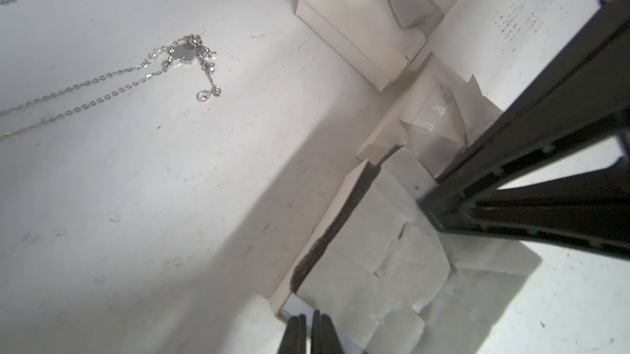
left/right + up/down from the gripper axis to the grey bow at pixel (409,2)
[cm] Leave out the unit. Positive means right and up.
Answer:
5.1, 9.2
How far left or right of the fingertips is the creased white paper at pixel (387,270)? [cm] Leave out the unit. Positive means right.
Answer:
2.9
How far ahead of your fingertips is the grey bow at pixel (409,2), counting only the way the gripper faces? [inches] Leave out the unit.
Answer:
3.9
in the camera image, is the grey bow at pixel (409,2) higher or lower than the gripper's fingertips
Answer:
higher
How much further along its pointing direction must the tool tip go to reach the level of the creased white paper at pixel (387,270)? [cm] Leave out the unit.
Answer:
1.5
